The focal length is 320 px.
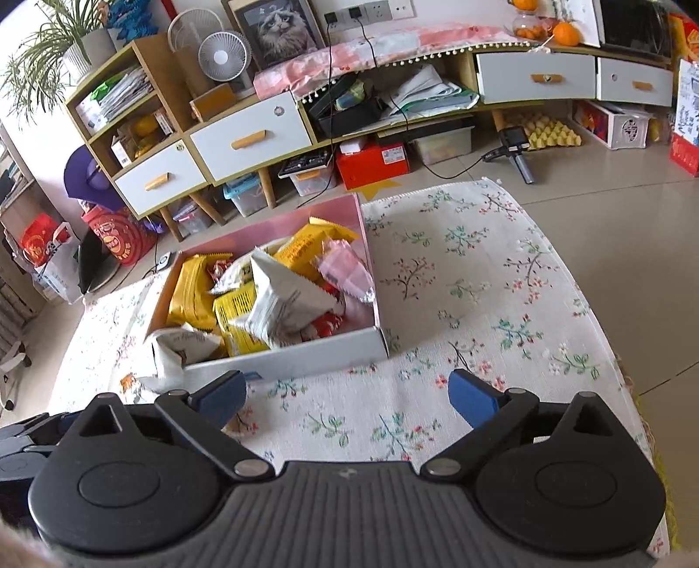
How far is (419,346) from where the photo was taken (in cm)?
26.6

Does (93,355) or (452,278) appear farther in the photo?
(93,355)

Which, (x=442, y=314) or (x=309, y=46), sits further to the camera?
(x=309, y=46)

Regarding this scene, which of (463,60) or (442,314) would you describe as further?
(463,60)

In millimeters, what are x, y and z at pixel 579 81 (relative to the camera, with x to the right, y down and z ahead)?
(787, -729, 695)

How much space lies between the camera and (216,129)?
88.7 centimetres

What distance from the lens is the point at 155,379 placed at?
27.6cm

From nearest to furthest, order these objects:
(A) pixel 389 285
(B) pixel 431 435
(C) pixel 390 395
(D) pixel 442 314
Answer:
(B) pixel 431 435, (C) pixel 390 395, (D) pixel 442 314, (A) pixel 389 285

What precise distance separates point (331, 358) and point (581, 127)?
1.487m

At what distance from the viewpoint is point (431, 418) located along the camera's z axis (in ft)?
0.732

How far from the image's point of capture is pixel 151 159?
0.932 m

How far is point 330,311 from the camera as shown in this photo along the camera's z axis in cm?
28.1

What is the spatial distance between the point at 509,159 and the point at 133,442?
3.700 ft

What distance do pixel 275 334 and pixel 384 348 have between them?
8.7 centimetres

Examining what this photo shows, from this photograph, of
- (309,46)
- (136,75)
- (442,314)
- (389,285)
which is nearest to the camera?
(442,314)

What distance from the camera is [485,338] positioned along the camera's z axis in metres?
0.251

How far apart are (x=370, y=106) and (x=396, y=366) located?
88.0 centimetres

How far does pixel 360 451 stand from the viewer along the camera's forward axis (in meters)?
0.222

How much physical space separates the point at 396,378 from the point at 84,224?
1.871 metres

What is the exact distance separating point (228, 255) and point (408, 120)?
75.9 cm

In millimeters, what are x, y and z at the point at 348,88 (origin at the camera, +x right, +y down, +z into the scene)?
(6, -609, 812)

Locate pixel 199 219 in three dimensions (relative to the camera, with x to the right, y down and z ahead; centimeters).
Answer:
(-59.4, -31.2, 119.9)

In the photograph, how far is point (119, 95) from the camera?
2.350 ft
